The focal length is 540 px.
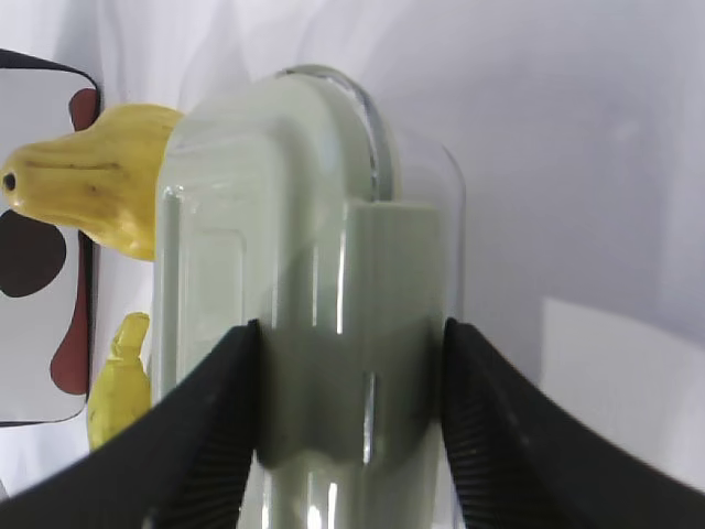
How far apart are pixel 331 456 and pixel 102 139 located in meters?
0.178

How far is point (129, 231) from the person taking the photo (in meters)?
0.226

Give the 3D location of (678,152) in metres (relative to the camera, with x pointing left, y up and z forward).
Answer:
(-0.076, 0.021, 0.128)

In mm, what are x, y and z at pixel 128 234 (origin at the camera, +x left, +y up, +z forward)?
(94, 4, 226)

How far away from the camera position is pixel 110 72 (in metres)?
0.376

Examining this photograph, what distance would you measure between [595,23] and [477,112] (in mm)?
39

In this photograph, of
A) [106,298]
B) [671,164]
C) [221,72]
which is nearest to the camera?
[671,164]

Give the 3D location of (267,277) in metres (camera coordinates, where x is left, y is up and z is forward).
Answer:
(0.019, -0.007, 0.114)

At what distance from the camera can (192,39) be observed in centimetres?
29.3

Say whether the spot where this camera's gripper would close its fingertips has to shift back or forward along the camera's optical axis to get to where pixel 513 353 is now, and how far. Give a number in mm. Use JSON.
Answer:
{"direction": "forward", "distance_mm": 37}

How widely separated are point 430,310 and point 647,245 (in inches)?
2.42

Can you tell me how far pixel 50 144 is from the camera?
8.51 inches

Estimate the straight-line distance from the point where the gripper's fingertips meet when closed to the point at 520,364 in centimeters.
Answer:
6.1

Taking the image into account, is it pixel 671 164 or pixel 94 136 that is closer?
pixel 671 164

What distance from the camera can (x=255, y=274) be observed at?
119 millimetres

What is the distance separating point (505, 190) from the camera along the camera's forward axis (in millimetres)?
160

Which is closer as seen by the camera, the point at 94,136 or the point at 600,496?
the point at 600,496

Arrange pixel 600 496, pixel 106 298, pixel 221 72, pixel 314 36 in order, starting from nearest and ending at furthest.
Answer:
pixel 600 496 → pixel 314 36 → pixel 221 72 → pixel 106 298

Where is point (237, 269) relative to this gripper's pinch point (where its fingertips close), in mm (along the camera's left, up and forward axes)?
(27, 20, 6)

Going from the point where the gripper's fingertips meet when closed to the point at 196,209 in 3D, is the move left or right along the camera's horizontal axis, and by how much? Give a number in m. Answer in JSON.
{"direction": "left", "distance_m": 0.041}

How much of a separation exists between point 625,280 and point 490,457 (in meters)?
0.074

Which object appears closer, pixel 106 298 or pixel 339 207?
pixel 339 207

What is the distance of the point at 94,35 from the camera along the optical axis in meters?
0.398

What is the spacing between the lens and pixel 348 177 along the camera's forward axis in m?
0.105

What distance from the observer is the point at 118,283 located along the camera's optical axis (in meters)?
0.369

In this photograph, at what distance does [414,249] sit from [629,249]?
0.063 metres

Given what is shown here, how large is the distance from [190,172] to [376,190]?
0.211ft
